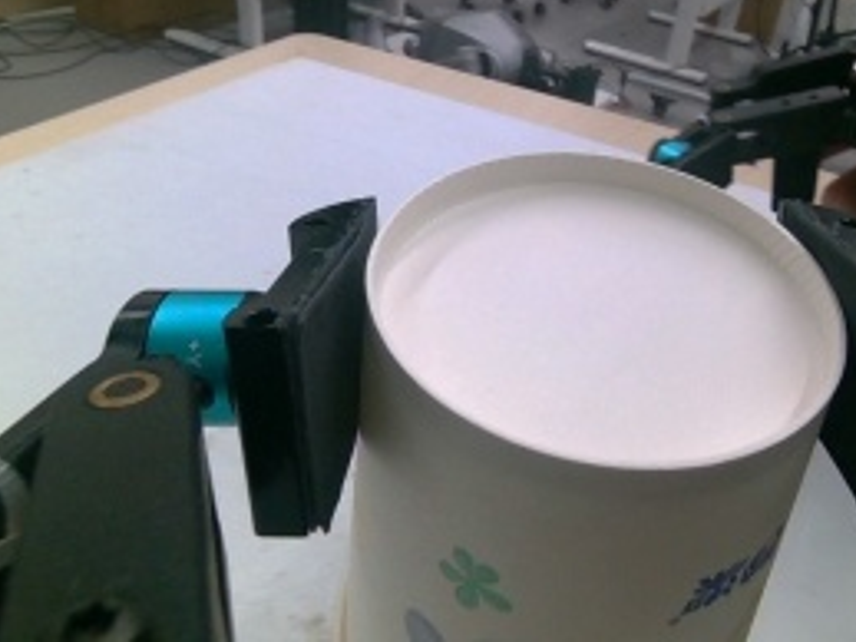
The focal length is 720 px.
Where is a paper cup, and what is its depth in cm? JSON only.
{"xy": [606, 335], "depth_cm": 8.7}
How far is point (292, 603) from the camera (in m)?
0.221
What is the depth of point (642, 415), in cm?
7.8
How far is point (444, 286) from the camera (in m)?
0.091
